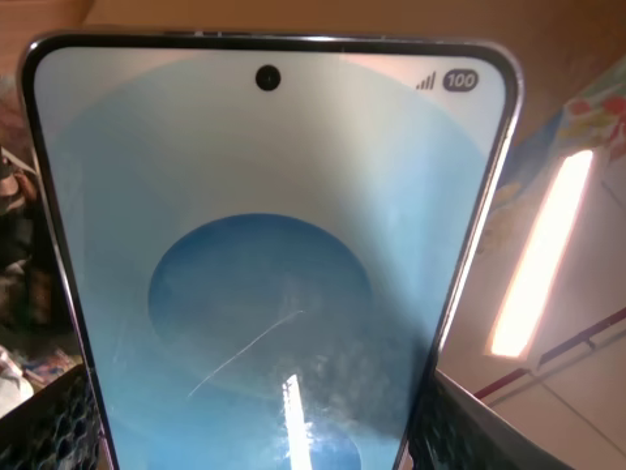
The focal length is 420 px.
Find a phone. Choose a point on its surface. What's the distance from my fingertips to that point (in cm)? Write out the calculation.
Where the fingertips would meet: at (252, 385), depth ≈ 9.5 cm
Phone: at (269, 165), depth ≈ 6.5 cm
Ahead = object depth - fingertip depth = 6.5 - 9.5 = -3.0 cm
Right of the fingertips ≈ 0.3 cm
Down from the fingertips ≈ -4.5 cm
Distance = √(ahead² + right² + down²) = √((-3.0)² + 0.3² + (-4.5)²) = 5.4 cm
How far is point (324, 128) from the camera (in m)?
0.06
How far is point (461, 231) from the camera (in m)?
0.07
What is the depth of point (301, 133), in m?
0.06
